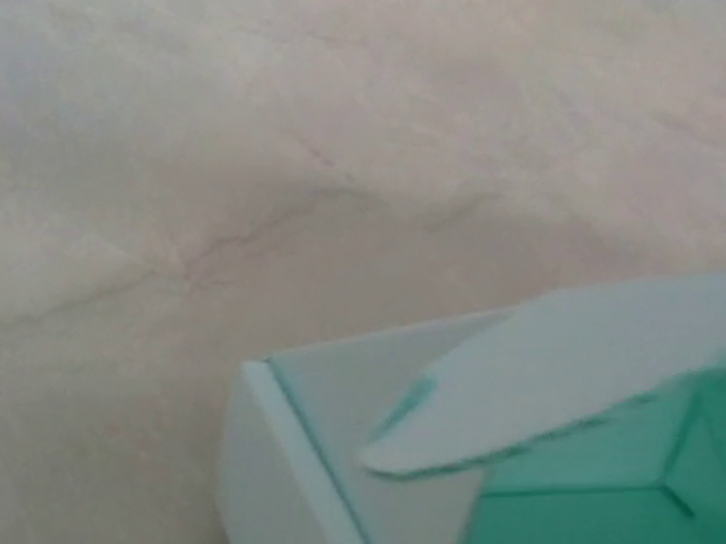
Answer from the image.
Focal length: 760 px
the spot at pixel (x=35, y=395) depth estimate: 18.7cm
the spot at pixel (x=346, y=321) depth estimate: 23.1cm
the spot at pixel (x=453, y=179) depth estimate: 28.2cm
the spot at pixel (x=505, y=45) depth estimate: 33.8cm
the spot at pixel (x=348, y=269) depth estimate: 24.2cm
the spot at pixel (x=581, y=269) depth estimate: 28.3cm
